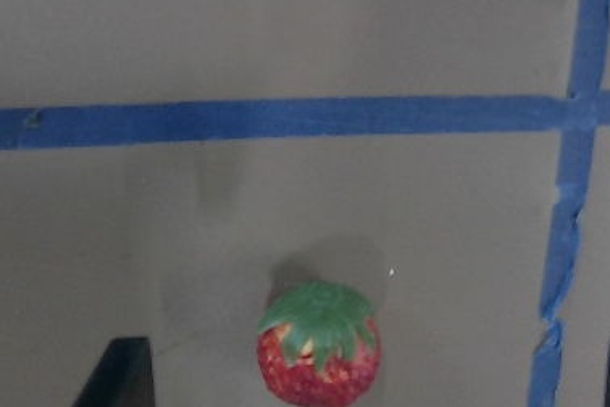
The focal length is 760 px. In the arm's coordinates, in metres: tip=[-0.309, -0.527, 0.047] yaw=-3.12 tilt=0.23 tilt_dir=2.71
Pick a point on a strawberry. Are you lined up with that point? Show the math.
Strawberry: pixel (318, 346)
Spot straight below the gripper: (340, 283)
Error right in the picture ≈ -0.009 m
Error up in the picture ≈ -0.010 m
Picture right, in the arm's axes = (cos(yaw), sin(yaw)) = (cos(-3.12), sin(-3.12)) = (-1.000, -0.022)
Picture up, in the arm's axes = (-sin(yaw), cos(yaw)) = (0.022, -1.000)
Move = error right · picture right + error up · picture up = -0.009 · (-1.000, -0.022) + (-0.010) · (0.022, -1.000) = (0.009, 0.010) m
Target = tip + move = (-0.309, -0.527) + (0.009, 0.010) = (-0.300, -0.517) m
Distance to move = √(0.009² + 0.010²) = 0.013 m
Lined up (within 0.02 m)? 0.013 < 0.02, so yes
